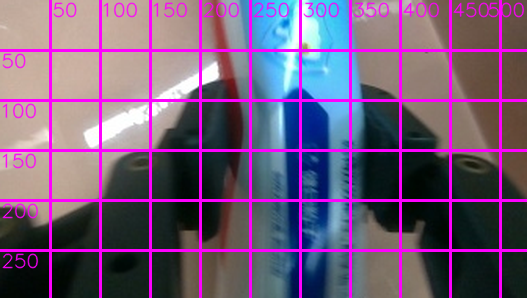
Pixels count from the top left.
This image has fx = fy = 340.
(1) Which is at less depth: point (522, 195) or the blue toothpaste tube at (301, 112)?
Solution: Point (522, 195) is closer to the camera.
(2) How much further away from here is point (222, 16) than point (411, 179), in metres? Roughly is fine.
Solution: Around 0.02 metres deeper.
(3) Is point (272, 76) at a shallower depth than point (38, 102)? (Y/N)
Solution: Y
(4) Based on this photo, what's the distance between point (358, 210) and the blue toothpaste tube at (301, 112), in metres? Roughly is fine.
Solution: The distance is about 0.03 metres.
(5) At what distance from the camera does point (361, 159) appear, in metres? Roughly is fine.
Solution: 0.09 metres or so.
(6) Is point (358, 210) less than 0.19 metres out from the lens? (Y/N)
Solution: Y
